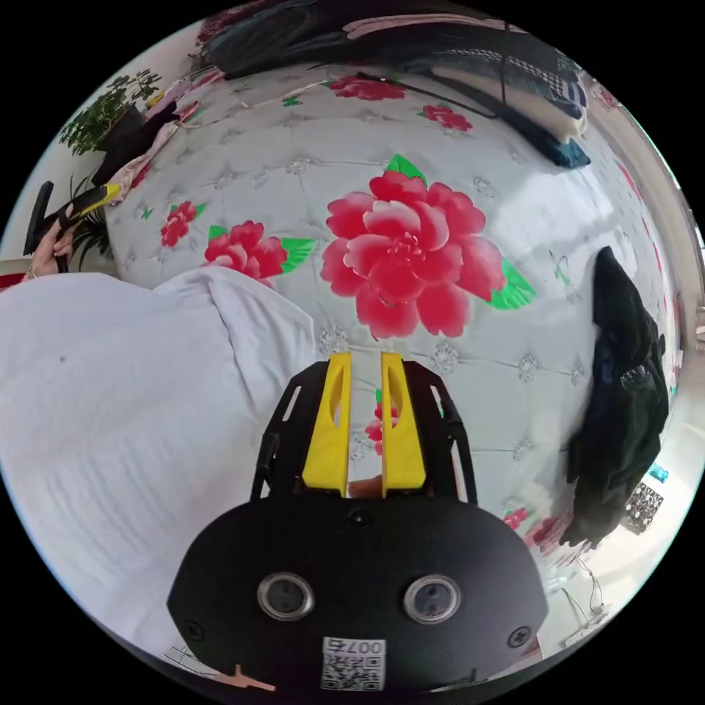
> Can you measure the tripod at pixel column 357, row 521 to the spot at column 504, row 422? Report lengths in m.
This photo doesn't show any tripod.
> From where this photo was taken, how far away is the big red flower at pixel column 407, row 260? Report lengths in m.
0.19 m
